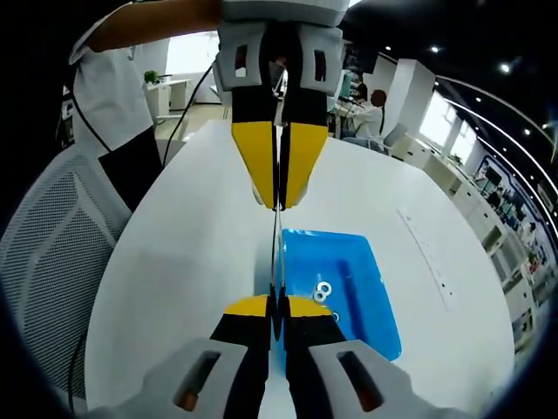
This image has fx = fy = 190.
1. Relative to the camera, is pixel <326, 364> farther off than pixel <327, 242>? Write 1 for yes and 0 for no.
0
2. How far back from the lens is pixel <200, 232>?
249 mm
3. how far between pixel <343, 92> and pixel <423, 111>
3153 mm
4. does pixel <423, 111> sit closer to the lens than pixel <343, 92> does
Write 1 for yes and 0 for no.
0
